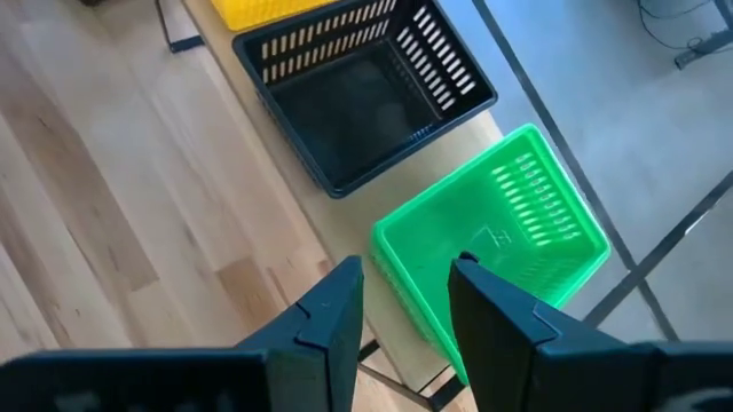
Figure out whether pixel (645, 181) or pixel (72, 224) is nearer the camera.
Pixel (72, 224)
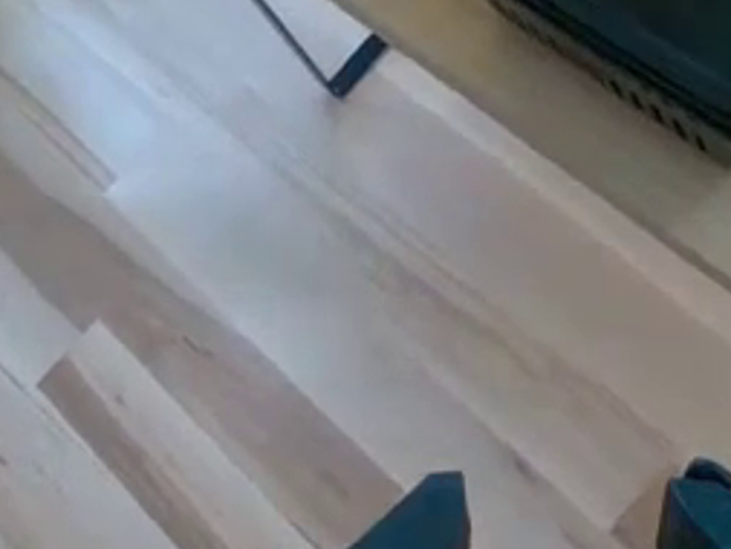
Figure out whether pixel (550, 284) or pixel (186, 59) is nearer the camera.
Pixel (550, 284)
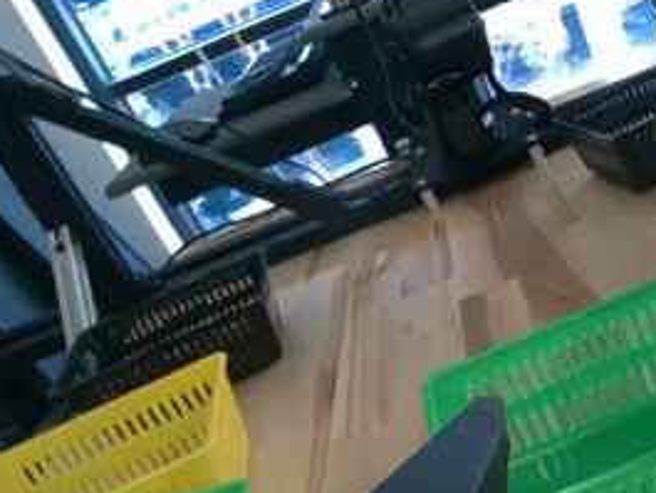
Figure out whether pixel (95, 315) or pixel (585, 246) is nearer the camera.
Pixel (585, 246)
